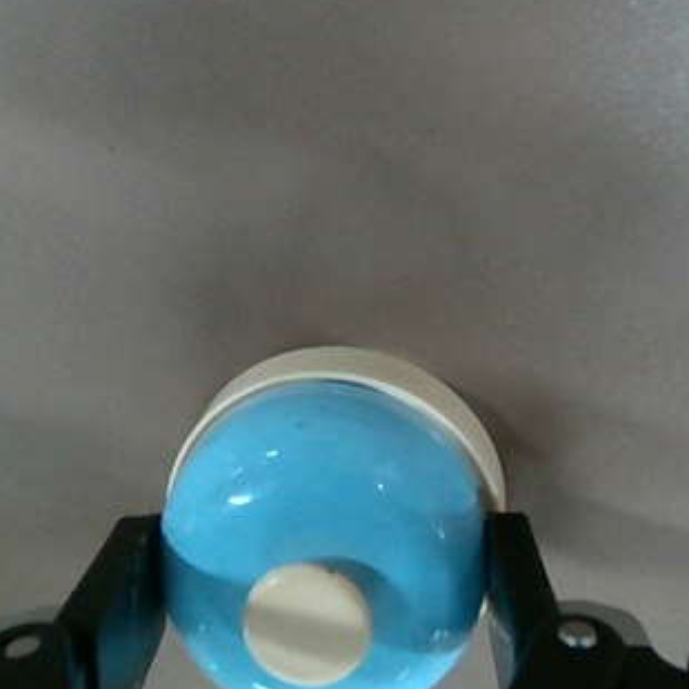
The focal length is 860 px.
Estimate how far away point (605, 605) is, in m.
0.163
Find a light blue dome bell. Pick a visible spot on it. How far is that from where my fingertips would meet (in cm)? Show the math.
Where the fingertips would meet: at (321, 552), depth ≈ 16.4 cm
Light blue dome bell: at (336, 481), depth ≈ 13.5 cm
Forward = object depth - fingertip depth = 13.5 - 16.4 = -2.9 cm
Right of the fingertips ≈ 0.4 cm
Down from the fingertips ≈ -2.2 cm
Distance = √(forward² + right² + down²) = √((-2.9)² + 0.4² + (-2.2)²) = 3.7 cm
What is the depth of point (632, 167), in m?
0.144
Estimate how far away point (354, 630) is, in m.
0.128
